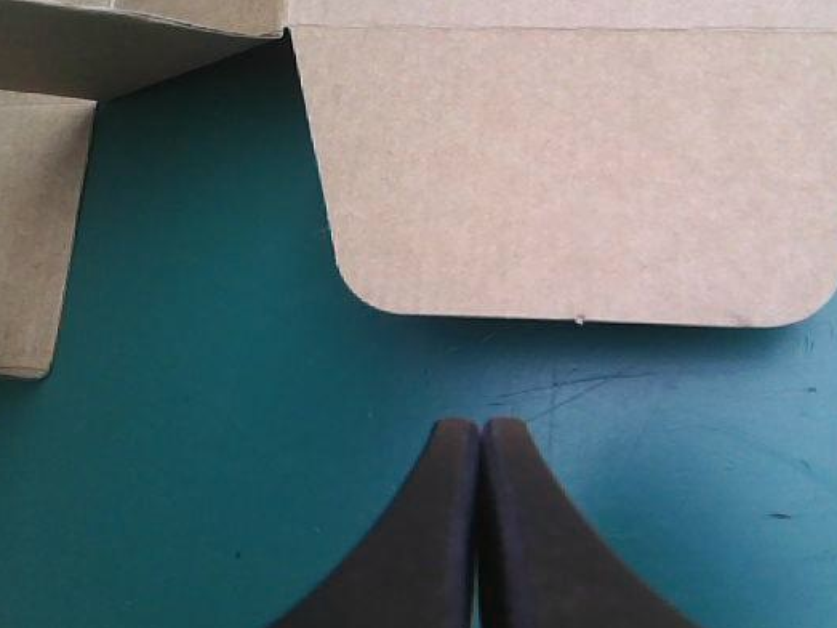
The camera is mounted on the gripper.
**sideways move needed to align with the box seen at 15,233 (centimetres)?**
16.5 to the left

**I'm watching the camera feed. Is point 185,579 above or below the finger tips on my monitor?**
below

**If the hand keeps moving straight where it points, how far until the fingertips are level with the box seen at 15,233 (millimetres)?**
169

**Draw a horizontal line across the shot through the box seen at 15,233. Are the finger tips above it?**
no

